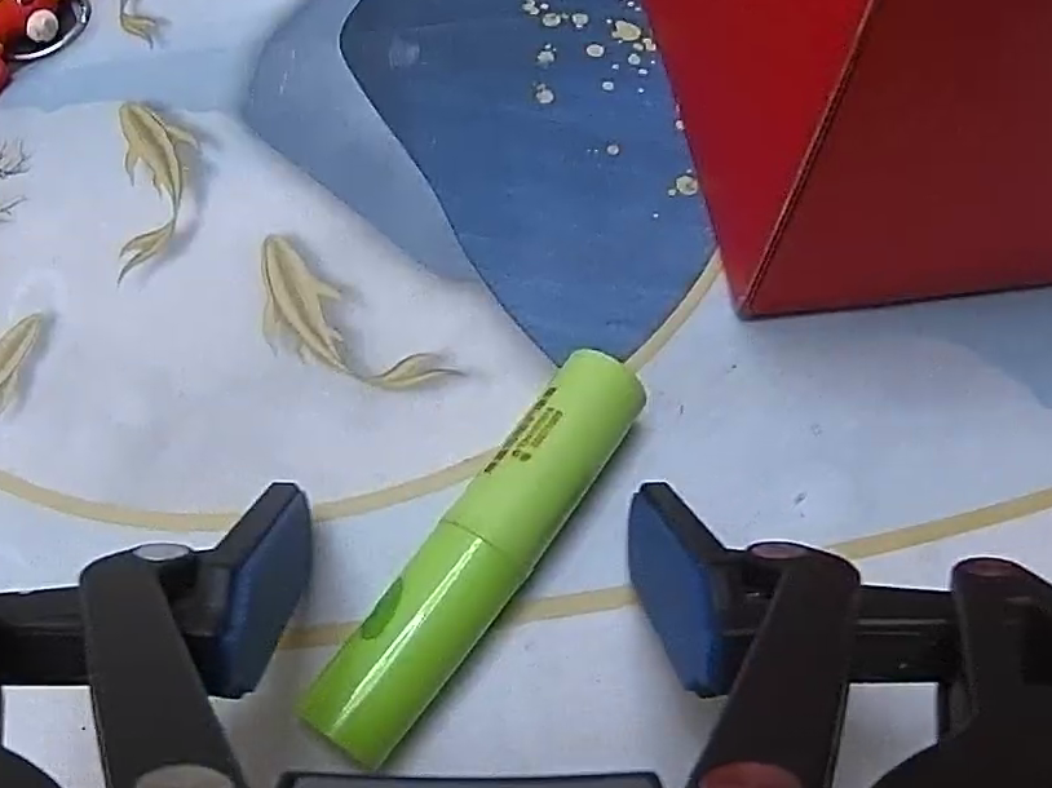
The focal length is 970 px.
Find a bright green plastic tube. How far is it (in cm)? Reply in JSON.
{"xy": [431, 618], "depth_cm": 14.3}
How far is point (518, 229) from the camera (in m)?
0.201
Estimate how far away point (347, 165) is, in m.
0.210
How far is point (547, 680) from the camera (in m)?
0.151
